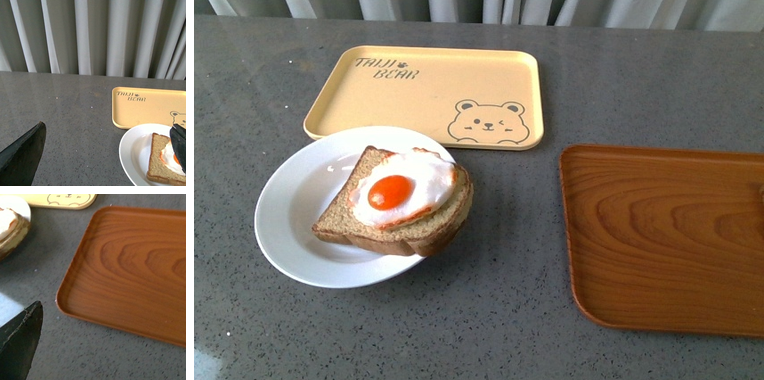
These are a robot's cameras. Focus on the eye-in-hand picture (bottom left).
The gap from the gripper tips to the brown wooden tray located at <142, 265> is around 225 millimeters.
